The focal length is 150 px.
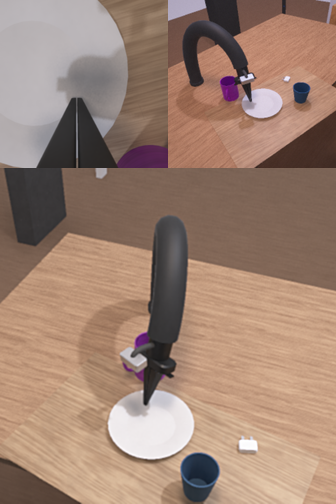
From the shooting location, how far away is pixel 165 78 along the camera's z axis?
0.592 feet

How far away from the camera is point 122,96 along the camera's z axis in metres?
0.167

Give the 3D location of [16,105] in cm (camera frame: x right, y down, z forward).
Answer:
(-8.2, 2.6, 18.1)

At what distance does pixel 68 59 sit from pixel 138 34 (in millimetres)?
87

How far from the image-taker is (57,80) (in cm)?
17.8

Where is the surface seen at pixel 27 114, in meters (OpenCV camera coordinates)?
(-0.070, 0.037, 0.182)

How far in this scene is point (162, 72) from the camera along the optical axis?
180 mm

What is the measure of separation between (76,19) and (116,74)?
7.5 cm

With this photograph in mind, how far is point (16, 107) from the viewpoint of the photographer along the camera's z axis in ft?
0.596

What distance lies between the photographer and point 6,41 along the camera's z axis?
0.176 m

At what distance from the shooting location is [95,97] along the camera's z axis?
0.568 feet

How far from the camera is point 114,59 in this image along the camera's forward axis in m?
0.166

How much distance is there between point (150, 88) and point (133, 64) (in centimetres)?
3.5

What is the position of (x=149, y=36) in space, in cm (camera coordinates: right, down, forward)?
(7.5, -5.5, 17.7)

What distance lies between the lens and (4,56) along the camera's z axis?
17.7 cm

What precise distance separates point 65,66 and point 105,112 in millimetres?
70
